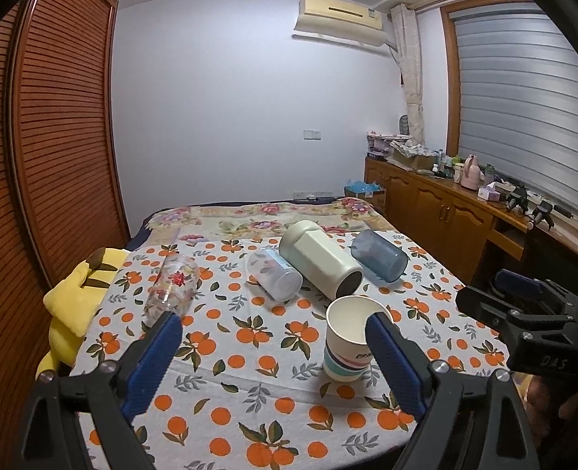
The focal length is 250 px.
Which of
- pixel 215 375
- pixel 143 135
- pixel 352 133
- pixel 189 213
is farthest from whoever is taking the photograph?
pixel 352 133

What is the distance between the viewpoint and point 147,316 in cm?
28.5

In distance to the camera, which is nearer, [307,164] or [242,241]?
[242,241]

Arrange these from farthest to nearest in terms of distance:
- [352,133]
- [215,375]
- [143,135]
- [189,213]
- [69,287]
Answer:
[352,133] → [143,135] → [189,213] → [69,287] → [215,375]

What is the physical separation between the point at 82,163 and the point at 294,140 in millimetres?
1815

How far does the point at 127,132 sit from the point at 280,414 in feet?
7.85

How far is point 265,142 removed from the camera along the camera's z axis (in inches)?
84.52

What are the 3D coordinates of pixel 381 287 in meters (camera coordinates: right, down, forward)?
(0.165, 0.091, 0.412)

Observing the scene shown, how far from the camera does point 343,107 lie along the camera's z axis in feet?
7.08

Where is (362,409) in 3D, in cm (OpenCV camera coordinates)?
(8.1, 18.5, 20.8)

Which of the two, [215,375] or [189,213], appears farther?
[189,213]

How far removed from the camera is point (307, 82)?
6.502 feet

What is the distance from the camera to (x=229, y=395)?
0.22 metres

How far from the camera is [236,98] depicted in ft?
6.25

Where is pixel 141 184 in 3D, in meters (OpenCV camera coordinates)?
(-1.361, -0.492, 1.989)

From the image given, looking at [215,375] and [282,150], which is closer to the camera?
[215,375]

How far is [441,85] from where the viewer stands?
1.62 metres

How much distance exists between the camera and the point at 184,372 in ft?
0.78

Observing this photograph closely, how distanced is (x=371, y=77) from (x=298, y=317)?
8.486 ft

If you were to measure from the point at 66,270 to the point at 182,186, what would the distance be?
1614mm

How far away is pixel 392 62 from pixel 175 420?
3035mm

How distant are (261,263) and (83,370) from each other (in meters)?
0.31

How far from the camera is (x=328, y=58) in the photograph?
1.92 meters
